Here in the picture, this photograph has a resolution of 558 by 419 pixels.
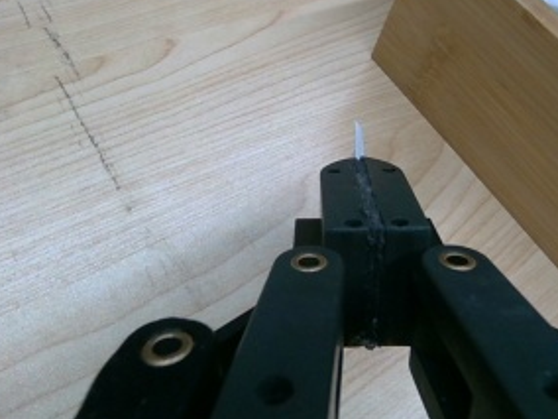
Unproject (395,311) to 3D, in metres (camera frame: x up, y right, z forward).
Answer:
(-0.021, 0.024, 0.087)

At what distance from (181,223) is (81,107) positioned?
68 millimetres

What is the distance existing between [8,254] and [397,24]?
18.9 cm

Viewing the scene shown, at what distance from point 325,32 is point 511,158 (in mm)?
121

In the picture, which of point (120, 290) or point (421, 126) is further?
point (421, 126)

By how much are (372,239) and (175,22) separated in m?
0.179

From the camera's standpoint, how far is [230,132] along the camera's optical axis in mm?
190

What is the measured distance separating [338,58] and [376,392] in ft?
0.539

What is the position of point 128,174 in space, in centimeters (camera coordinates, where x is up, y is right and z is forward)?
(1.4, -5.8, 17.4)

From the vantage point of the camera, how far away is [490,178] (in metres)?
0.192

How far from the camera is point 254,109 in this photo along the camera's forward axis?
198mm

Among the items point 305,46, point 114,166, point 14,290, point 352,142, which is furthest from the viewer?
point 305,46

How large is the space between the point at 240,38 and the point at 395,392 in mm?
179

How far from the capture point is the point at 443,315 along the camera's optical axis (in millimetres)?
65

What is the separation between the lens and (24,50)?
195mm

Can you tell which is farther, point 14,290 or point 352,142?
point 352,142

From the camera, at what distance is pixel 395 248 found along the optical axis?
0.278 ft

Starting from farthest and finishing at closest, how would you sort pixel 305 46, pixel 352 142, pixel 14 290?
1. pixel 305 46
2. pixel 352 142
3. pixel 14 290

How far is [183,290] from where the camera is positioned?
0.155 m

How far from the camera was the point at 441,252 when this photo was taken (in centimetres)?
7.9

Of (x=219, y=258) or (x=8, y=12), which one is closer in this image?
(x=219, y=258)

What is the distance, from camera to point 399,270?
0.085 m

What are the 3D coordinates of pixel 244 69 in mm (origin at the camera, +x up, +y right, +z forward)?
(68, -16, 209)
